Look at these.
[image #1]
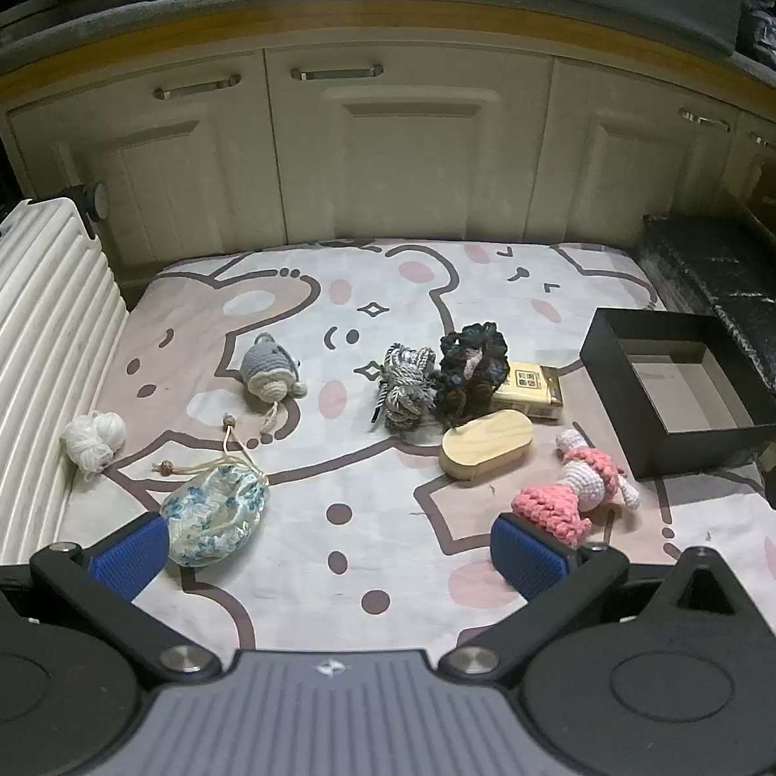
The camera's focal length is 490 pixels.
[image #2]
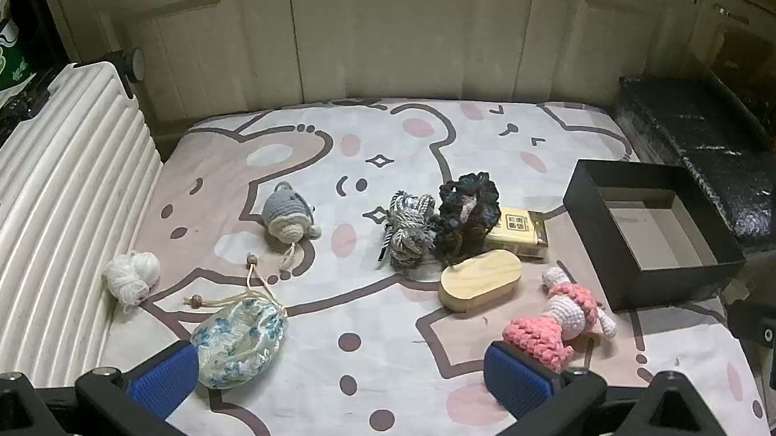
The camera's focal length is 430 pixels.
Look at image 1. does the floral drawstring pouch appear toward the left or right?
left
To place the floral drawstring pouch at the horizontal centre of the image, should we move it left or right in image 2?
right
